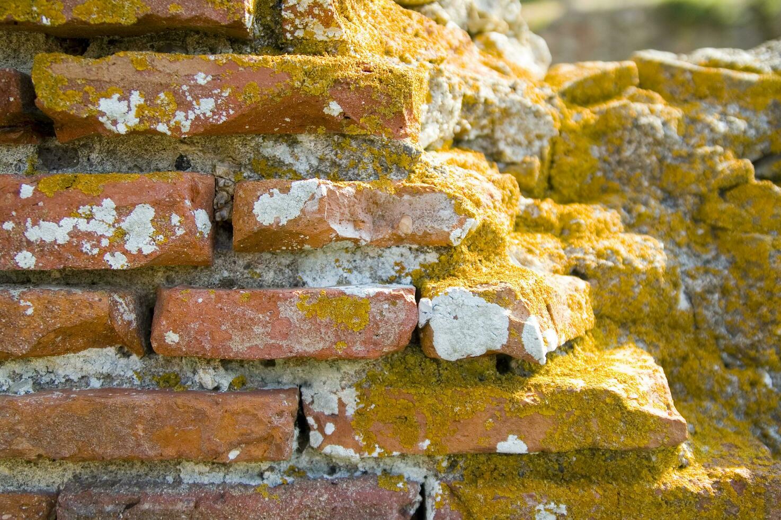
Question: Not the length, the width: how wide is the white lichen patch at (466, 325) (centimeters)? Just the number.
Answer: 6.2

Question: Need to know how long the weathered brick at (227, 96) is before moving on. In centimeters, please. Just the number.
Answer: 27.5

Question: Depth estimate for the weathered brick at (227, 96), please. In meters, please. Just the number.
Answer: 0.578

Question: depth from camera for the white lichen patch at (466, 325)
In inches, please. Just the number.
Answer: 23.4

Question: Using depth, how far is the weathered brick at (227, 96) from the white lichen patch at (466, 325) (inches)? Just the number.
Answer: 9.4

